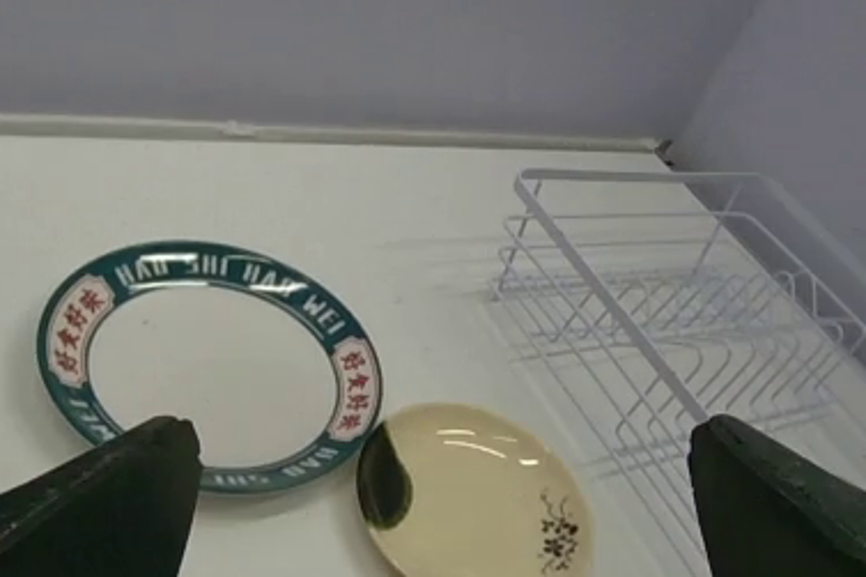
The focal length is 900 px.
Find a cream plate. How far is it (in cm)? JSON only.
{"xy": [472, 506], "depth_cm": 54.5}
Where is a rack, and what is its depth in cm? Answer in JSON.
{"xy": [747, 334], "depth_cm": 82.5}
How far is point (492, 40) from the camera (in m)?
0.83
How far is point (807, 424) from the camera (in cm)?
75.9
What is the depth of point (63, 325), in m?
0.50
